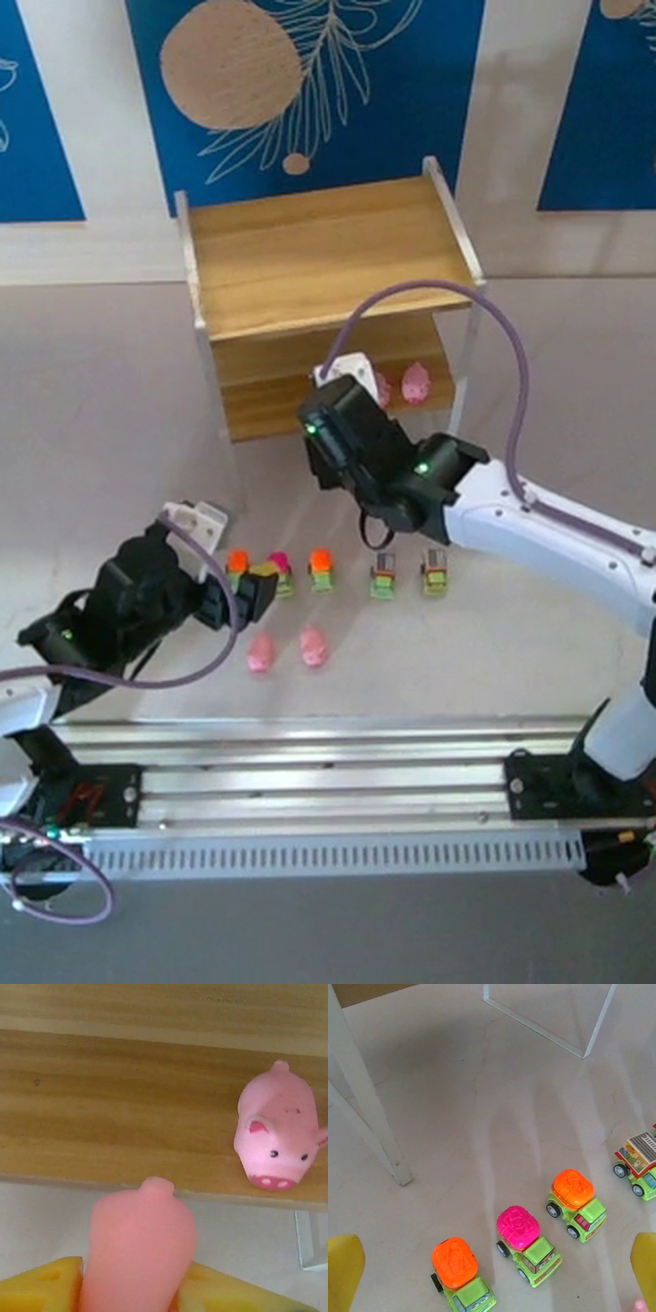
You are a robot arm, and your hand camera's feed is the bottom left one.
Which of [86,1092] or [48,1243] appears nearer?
[86,1092]

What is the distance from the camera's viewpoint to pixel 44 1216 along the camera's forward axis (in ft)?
0.949

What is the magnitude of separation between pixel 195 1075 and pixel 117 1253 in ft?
0.369

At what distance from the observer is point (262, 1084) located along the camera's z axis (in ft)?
0.494

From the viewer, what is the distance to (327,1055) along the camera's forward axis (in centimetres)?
18.7

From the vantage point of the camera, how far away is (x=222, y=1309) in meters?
0.074

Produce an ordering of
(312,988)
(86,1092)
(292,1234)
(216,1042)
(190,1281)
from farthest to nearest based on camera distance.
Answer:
(292,1234)
(312,988)
(216,1042)
(86,1092)
(190,1281)

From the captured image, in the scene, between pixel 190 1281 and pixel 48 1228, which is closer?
pixel 190 1281

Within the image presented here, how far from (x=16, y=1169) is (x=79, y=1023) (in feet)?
0.279

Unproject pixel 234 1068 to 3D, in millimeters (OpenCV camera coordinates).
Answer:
(34, -39, 176)

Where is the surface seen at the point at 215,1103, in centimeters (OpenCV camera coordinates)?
(2.3, -2.1, 16.6)

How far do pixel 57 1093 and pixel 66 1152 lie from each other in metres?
0.031

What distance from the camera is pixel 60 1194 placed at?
29.9 cm

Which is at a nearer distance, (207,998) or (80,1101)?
(80,1101)

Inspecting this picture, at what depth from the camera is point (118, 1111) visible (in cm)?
15.7

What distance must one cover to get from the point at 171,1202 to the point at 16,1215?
9.45 inches

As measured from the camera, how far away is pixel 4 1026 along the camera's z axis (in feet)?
0.560

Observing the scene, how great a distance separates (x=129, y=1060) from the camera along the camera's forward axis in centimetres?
17.1

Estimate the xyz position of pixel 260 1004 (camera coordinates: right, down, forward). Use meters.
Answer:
(0.052, -0.079, 0.199)

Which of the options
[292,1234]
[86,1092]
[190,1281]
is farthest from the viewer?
[292,1234]

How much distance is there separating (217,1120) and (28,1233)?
20.1 cm

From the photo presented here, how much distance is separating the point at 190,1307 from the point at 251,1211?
26.2cm

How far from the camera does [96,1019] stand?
180mm
